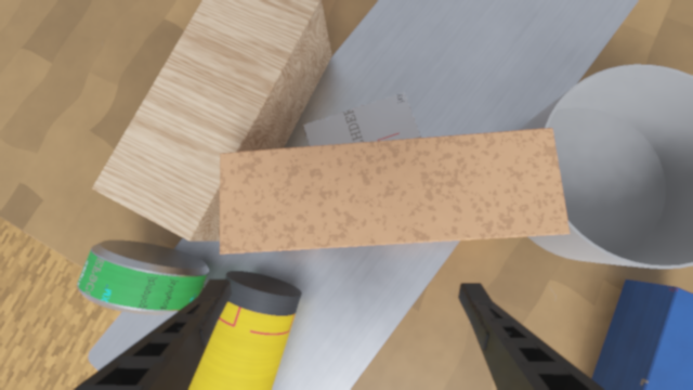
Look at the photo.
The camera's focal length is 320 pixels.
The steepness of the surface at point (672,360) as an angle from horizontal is 0 degrees.
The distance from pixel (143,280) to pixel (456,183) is 219 millimeters.
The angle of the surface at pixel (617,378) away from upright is 0 degrees.
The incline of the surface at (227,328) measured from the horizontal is 14 degrees.
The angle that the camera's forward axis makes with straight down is 9 degrees.
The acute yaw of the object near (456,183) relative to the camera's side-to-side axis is 3 degrees.
